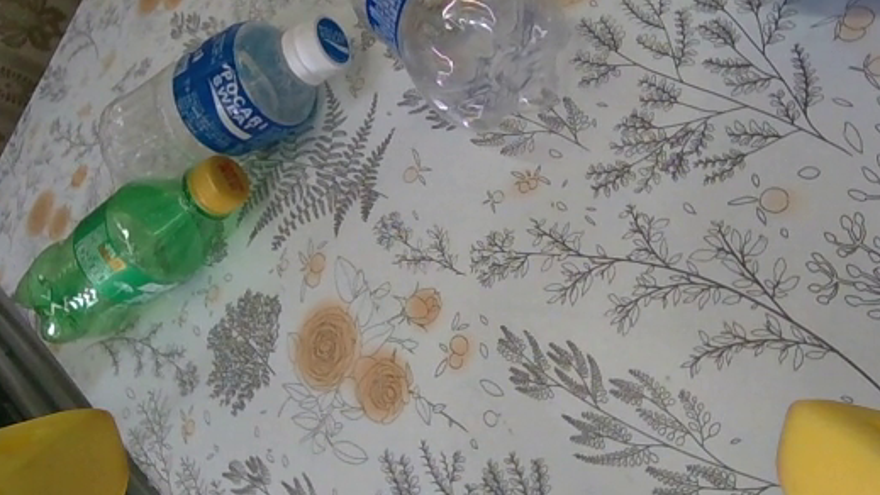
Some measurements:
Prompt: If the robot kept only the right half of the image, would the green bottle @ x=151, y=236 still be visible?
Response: no

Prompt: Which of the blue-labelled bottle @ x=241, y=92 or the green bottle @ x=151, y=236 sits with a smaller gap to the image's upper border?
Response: the blue-labelled bottle

